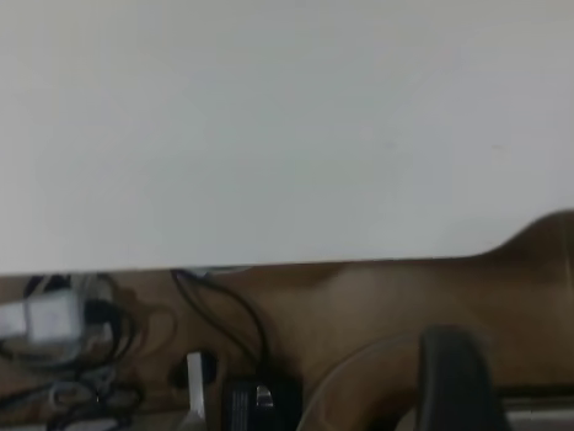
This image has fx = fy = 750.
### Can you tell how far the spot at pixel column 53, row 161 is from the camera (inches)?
~17.4 inches

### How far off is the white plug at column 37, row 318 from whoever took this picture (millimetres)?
~1256 millimetres

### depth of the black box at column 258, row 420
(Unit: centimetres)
~126.0 centimetres

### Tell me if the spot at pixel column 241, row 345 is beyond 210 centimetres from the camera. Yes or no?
No

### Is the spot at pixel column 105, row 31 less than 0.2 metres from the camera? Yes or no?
No

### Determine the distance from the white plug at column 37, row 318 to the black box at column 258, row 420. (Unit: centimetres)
~40.0 centimetres

